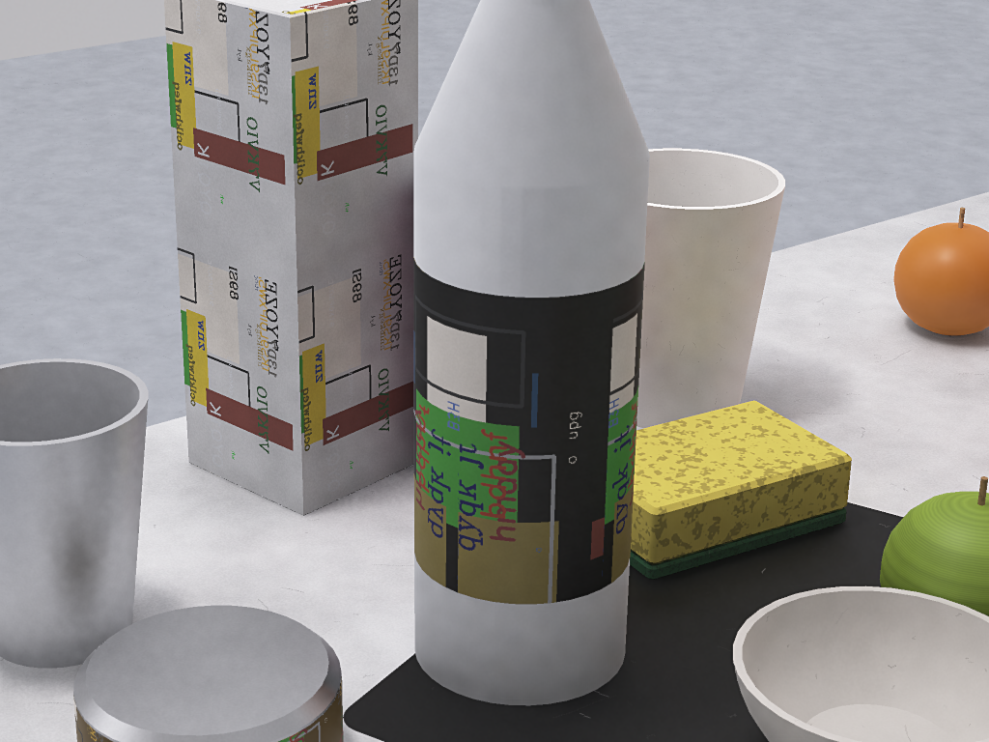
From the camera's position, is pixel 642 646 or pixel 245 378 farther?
pixel 245 378

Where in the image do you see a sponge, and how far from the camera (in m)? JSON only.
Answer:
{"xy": [730, 487], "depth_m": 0.741}

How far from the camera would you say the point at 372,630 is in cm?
69.9

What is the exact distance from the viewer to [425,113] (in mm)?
4745

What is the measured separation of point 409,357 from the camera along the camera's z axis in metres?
0.801

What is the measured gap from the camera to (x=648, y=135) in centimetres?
459.7

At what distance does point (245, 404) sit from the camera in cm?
78.3

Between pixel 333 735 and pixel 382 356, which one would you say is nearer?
pixel 333 735

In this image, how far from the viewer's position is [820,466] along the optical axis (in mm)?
762

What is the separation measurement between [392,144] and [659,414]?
18.6 cm

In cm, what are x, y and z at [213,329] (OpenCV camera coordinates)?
(-11.5, -1.7, 78.3)

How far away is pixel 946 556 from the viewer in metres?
0.655

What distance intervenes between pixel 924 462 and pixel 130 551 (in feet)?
1.168

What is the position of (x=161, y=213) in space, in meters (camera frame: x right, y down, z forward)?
(-0.700, -0.332, 4.015)

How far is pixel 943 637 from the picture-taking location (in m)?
0.651

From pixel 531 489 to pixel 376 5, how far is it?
0.216m

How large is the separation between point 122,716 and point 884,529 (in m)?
0.336

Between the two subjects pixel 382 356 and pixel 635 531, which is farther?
pixel 382 356
